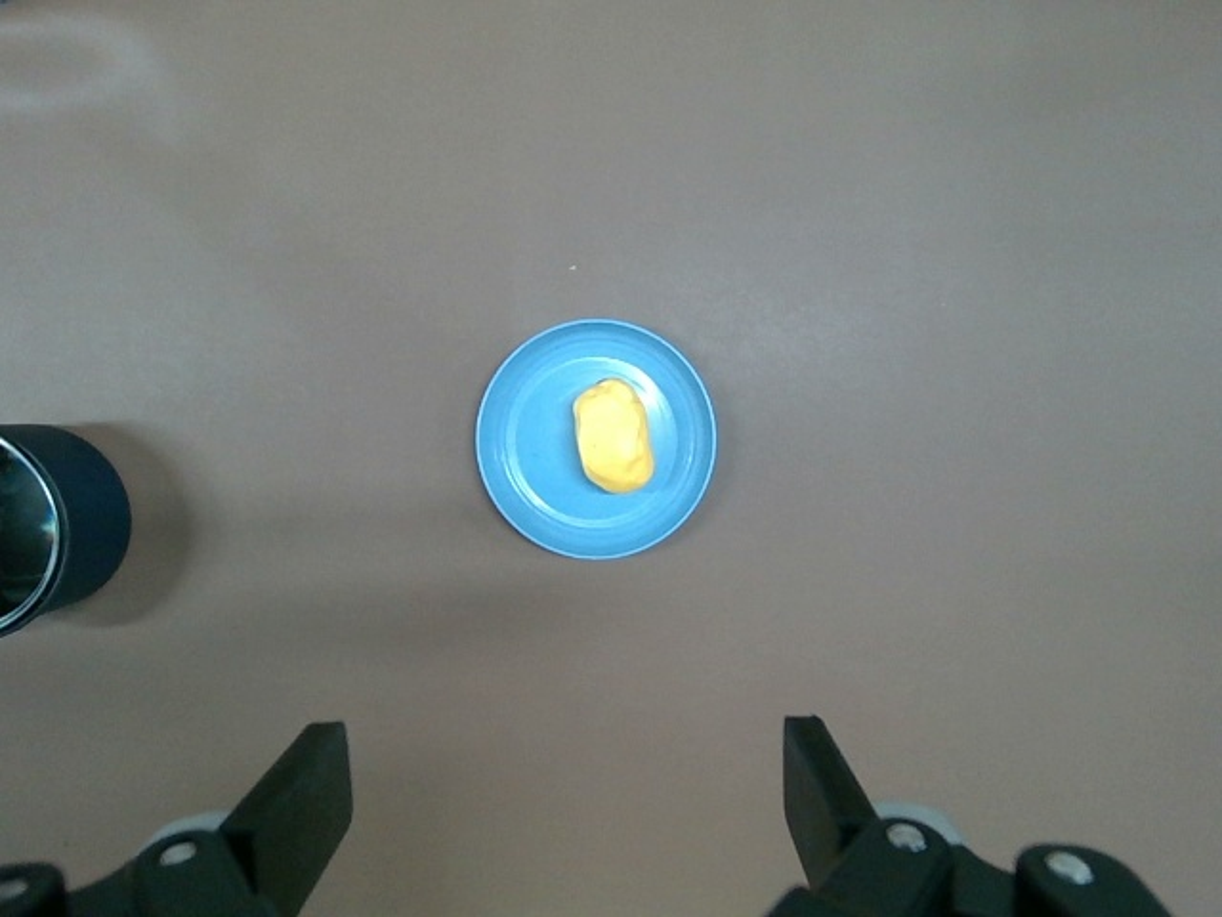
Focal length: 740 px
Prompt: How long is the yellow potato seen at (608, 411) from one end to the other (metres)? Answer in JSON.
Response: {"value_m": 0.088}

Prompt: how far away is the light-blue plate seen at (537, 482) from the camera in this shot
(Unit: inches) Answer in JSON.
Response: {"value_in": 24.6}

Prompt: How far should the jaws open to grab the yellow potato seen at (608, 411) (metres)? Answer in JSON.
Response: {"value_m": 0.057}

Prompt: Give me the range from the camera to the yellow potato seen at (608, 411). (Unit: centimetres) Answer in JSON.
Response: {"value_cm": 58.1}

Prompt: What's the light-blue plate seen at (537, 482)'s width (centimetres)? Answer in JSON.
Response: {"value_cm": 19.7}

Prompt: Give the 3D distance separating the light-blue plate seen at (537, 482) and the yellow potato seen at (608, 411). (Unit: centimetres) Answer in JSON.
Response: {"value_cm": 9.3}

